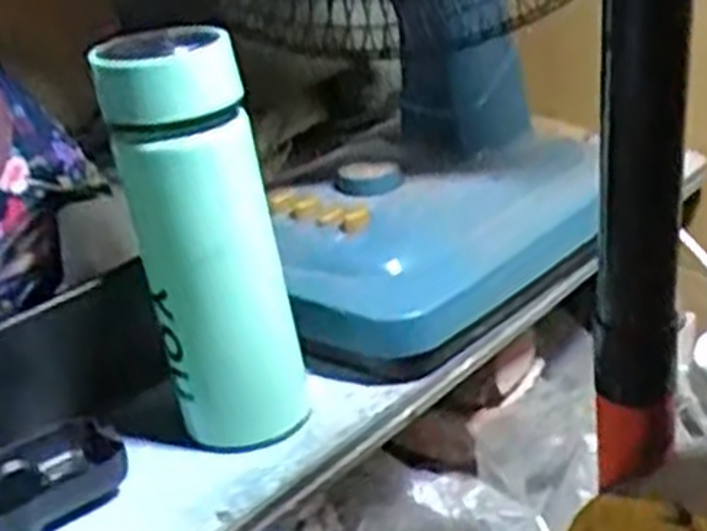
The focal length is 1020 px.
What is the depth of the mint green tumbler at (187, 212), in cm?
49.7
